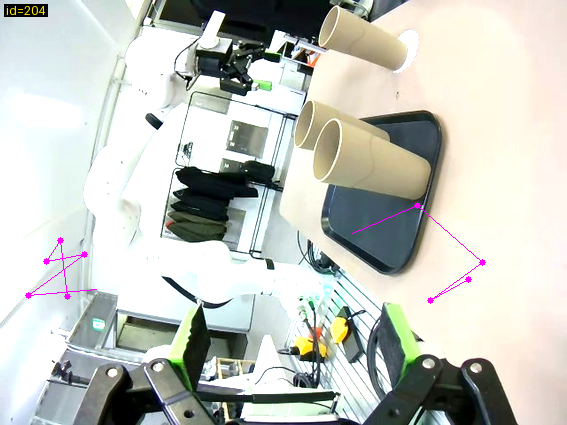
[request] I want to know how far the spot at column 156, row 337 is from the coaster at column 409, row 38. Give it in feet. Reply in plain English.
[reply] The distance is about 18 ft.
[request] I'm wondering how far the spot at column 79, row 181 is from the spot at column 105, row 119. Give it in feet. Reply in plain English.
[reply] Somewhere around 3 ft.
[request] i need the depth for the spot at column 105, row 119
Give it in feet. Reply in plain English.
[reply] About 12 ft.
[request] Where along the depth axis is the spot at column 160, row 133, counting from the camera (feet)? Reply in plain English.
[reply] Roughly 13 ft.
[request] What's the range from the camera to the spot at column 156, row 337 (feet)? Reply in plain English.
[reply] Roughly 16 ft.
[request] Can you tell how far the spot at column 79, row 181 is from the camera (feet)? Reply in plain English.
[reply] Approximately 11 ft.
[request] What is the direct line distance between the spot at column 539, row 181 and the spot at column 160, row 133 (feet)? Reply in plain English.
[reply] Estimated: 14 ft.
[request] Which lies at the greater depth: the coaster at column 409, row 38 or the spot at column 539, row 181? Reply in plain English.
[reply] The coaster at column 409, row 38 is farther.
